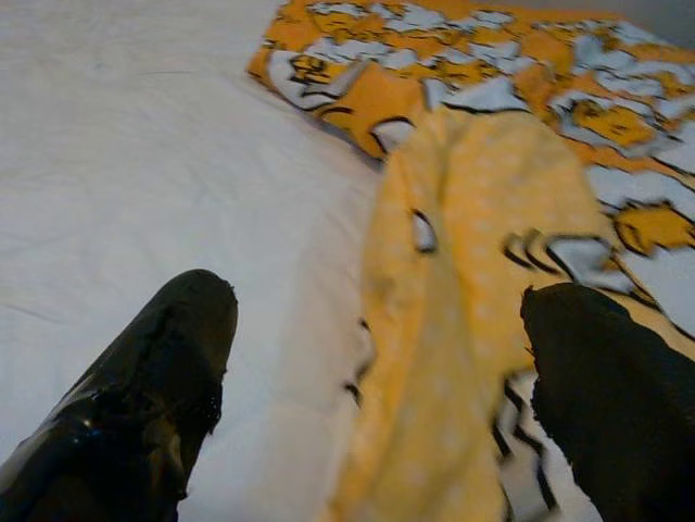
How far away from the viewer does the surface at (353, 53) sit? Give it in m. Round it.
About 0.75 m.

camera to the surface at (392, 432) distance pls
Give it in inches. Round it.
The surface at (392, 432) sits about 7 in away.

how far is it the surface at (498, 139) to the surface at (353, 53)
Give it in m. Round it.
My estimate is 0.45 m.

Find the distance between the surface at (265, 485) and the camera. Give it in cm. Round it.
It's roughly 25 cm from the lens.

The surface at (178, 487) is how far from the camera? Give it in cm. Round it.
Looks like 7 cm.

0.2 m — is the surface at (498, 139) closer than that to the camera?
nope

